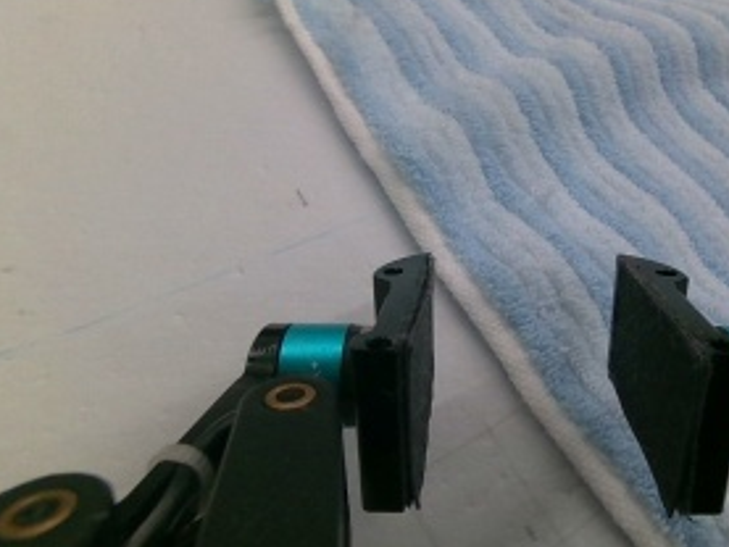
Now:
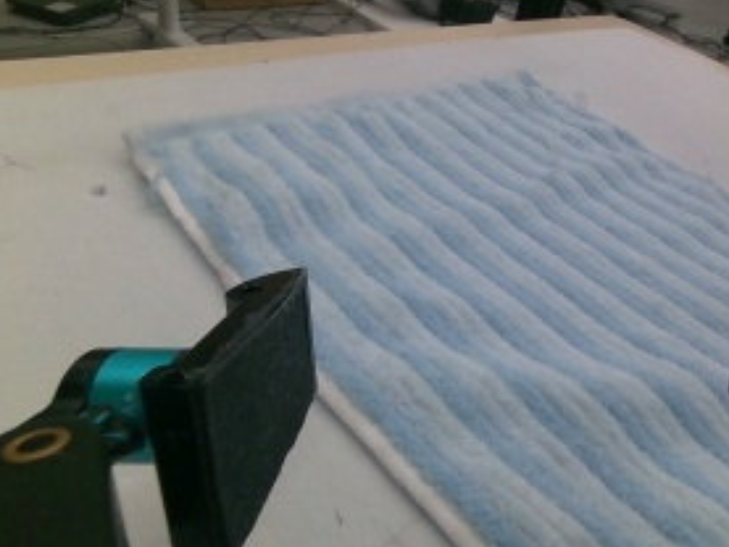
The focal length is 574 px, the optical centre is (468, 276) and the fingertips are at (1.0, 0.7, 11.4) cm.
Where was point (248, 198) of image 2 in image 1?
[377, 29]
